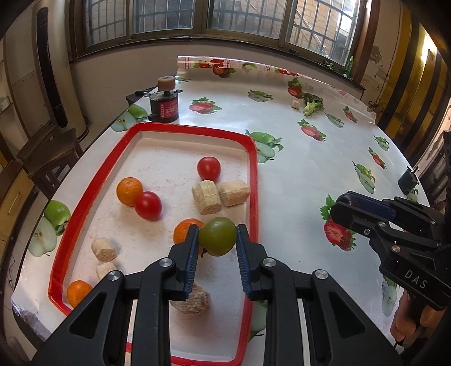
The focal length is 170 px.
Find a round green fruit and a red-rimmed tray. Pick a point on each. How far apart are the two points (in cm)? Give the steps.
Round green fruit: at (218, 234), depth ≈ 10.8 cm
Red-rimmed tray: at (105, 167), depth ≈ 20.7 cm
Offset across the image ≈ 16.6 cm
Depth offset = 20.7 − 10.8 = 9.9 cm
Total distance = √(offset across the image² + depth offset²) = √(16.6² + 9.9²) = 19.3 cm
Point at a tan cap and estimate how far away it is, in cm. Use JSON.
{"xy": [166, 83], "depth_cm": 26.6}
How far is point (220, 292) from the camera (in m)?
0.150
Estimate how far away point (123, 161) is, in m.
0.245
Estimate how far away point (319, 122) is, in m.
0.411
